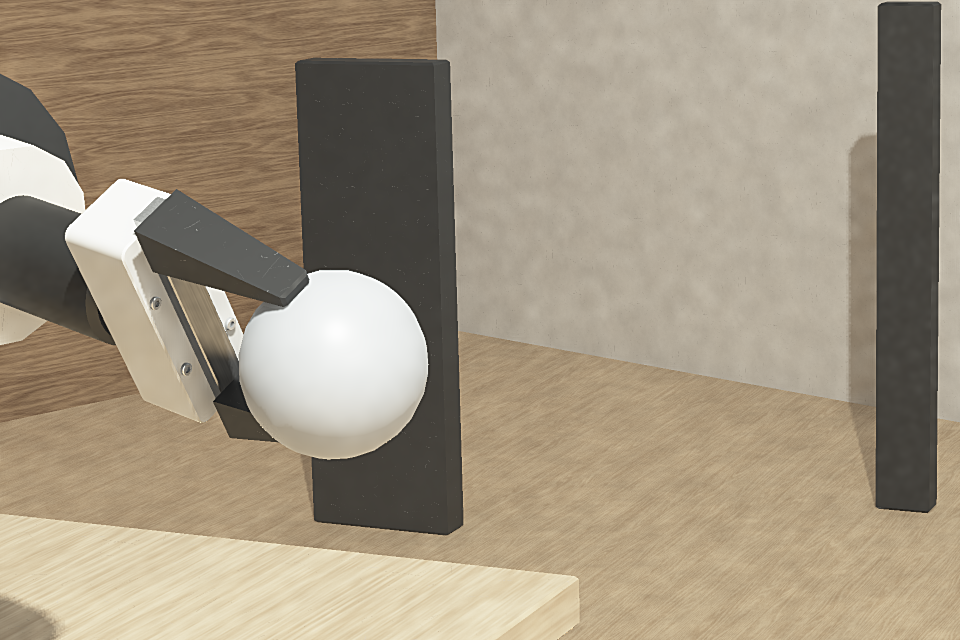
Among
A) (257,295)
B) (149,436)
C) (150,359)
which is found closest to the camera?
(257,295)

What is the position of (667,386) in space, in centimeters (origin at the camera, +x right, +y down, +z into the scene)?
(35.4, 12.6, 463.1)

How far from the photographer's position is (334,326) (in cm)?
83.5

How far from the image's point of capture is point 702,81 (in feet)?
15.101

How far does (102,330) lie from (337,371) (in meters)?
0.126

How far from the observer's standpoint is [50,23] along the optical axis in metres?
4.457

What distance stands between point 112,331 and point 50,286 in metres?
0.029

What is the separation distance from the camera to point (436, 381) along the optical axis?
3636 mm

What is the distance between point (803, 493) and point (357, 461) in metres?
0.712

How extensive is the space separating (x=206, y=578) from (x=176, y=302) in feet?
1.817

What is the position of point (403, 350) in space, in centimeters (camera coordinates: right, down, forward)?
(-2.6, 1.0, 84.4)

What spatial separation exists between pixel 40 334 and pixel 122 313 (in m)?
3.687

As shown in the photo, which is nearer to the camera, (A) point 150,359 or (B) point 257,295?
(B) point 257,295

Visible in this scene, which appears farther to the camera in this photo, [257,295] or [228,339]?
[228,339]

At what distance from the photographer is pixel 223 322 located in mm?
921

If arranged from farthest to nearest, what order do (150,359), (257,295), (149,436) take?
(149,436), (150,359), (257,295)

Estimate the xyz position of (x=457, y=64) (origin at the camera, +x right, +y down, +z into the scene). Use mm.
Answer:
(-47, -529, 5083)

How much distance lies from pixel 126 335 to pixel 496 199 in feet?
13.647

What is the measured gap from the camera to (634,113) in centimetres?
474.2

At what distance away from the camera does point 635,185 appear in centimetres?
476.9

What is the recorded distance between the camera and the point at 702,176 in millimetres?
4639

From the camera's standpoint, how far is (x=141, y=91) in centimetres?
461.5
